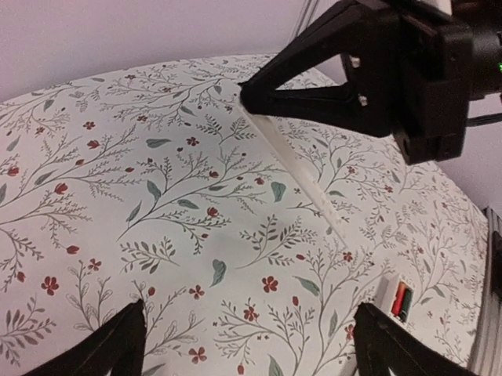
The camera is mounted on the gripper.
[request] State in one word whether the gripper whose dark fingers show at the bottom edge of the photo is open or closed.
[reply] Open
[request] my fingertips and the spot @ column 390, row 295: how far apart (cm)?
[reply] ~22.6 cm
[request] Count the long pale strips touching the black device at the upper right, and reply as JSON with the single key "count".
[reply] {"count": 1}
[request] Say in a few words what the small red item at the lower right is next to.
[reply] A white object
